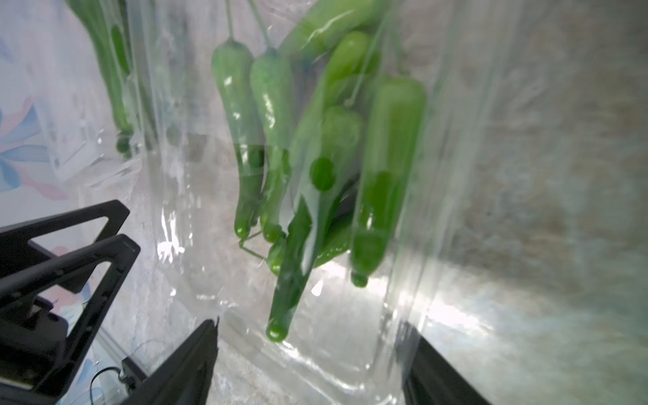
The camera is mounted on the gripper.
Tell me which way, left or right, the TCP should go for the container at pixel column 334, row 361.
right

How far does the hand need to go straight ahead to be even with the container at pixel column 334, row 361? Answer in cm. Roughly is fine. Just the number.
4

